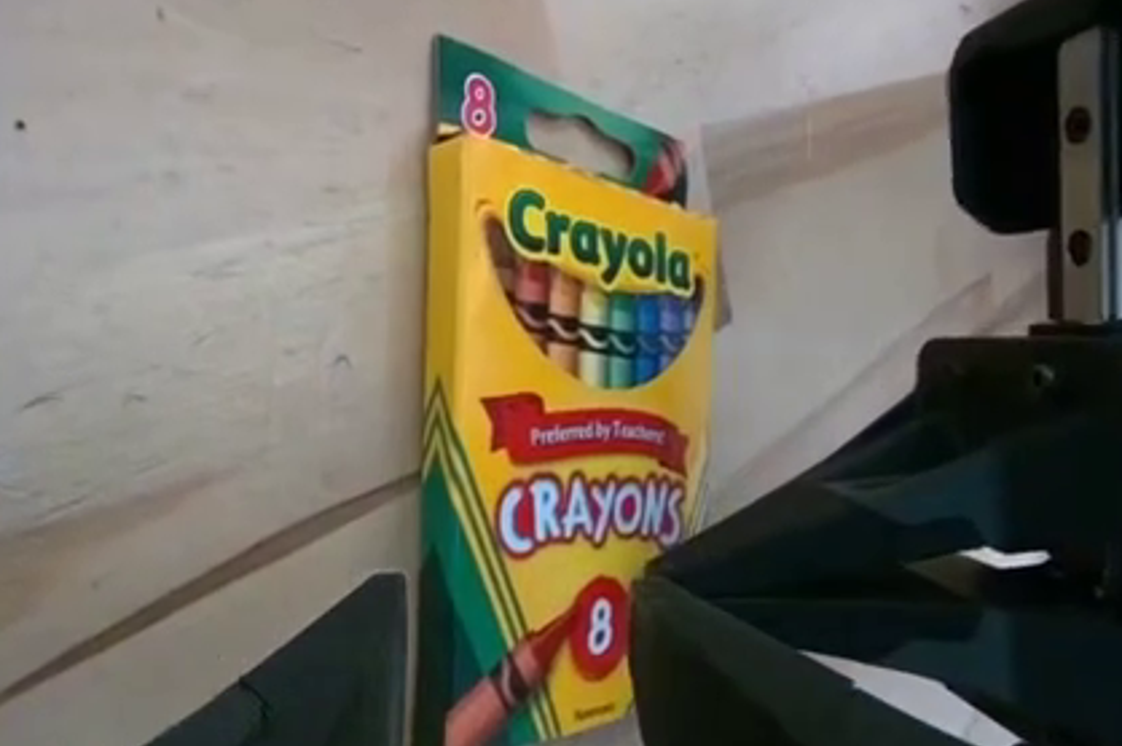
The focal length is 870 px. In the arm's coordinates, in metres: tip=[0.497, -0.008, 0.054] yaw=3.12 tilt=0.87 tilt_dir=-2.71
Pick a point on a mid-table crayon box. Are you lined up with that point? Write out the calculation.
Mid-table crayon box: pixel (573, 253)
Where the gripper would land if it went straight down: (354, 585)
Gap right in the image: about 0.036 m
Gap up in the image: about 0.054 m
Image right, in the arm's axes = (cos(yaw), sin(yaw)) = (cos(3.12), sin(3.12)) = (-1.000, 0.022)
Image up, in the arm's axes = (-sin(yaw), cos(yaw)) = (-0.022, -1.000)
Move = gap right * image right + gap up * image up = 0.036 * (-1.000, 0.022) + 0.054 * (-0.022, -1.000) = (-0.037, -0.053) m
Goal = tip + move = (0.497, -0.008) + (-0.037, -0.053) = (0.460, -0.061) m
Length of the move = sqrt((-0.037)^2 + (-0.053)^2) = 0.065 m
Lined up (within 0.02 m)? 0.065 >= 0.02, so no
